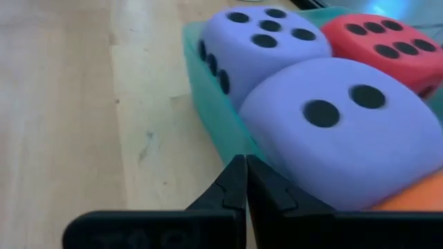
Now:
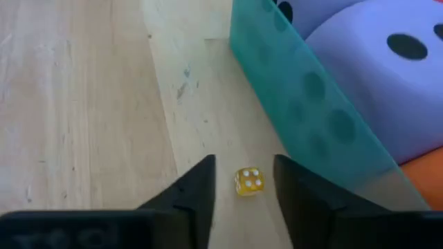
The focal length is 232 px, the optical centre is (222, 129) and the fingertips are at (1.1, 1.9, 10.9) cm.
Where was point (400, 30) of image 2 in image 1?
[316, 97]
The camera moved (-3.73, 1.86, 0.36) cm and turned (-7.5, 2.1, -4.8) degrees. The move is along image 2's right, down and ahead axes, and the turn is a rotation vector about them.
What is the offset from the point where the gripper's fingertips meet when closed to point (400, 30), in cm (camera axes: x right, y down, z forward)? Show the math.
Same point in image 1: (316, 97)
Lens distortion: small
Without the rotation = (316, 97) rotated by (7.5, -2.1, 4.8) degrees = (312, 74)
Parallax in x = 312 - 400 = -88 px
Pixels from centre = 312 - 222 = 90 px
Depth = (focal length * move right - pixels from centre * move ahead) / parallax = (232 * (-3.73) - 90 * 0.36) / (-88) = (-865.36 - 32.4) / (-88) = -897.76 / (-88) = 10.2 cm
Right of the camera = (x - centre x) * depth / focal length = (400 - 222) * 10.2 / 232 = 7.8 cm
Down from the camera = (y - centre y) * depth / focal length = (30 - 129) * 10.2 / 232 = -4.4 cm
From the fingertips = (right, down, depth) - fingertips = (7.8, -4.4, 10.2) - (1.1, 1.9, 10.9) = (6.7, -6.3, -0.7) cm
Between the fingers? no
